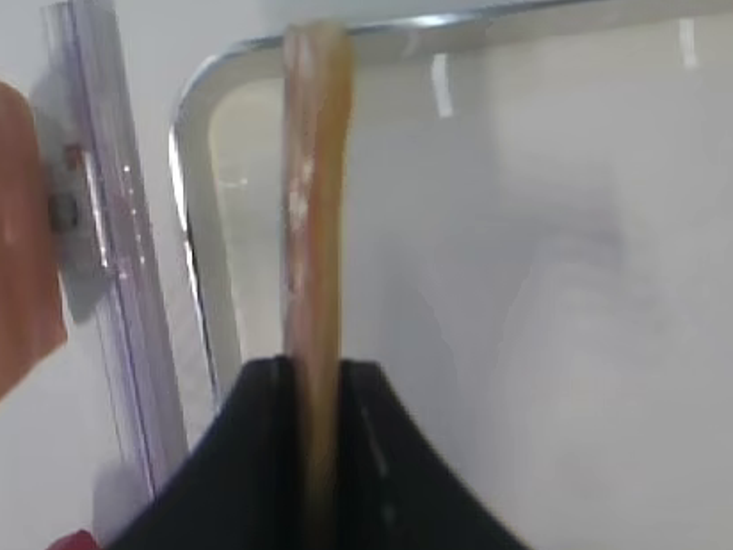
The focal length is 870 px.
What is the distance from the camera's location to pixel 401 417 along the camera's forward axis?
0.101 meters

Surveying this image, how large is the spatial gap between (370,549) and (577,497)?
0.838 feet

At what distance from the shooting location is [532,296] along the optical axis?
0.308 meters

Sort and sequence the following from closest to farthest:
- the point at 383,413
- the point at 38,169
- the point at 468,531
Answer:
the point at 468,531
the point at 383,413
the point at 38,169

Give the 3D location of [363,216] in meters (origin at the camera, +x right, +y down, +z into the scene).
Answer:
(-0.001, -0.020, 0.297)

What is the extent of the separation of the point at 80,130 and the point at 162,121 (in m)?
0.027

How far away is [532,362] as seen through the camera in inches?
12.29

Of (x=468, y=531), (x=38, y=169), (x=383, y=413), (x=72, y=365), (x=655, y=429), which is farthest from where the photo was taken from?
(x=655, y=429)

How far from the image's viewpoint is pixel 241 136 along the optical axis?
287mm

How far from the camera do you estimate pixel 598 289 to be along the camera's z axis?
0.310 m

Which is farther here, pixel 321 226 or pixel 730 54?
pixel 730 54

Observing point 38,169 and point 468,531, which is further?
point 38,169

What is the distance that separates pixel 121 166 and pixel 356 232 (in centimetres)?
8.2

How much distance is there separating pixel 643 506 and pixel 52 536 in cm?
20.6

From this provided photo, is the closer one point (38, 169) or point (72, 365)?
point (38, 169)

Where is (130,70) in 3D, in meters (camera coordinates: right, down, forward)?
(-0.077, -0.067, 0.278)

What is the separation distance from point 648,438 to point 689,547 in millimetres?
43

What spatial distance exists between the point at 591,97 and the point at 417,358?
10.7 cm

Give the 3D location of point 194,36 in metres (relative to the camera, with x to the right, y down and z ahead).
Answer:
(-0.056, -0.078, 0.278)

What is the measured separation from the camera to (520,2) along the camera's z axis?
0.938 feet

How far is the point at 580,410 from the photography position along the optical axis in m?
0.317

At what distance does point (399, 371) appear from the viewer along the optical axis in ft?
1.011

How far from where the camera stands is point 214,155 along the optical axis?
11.27 inches
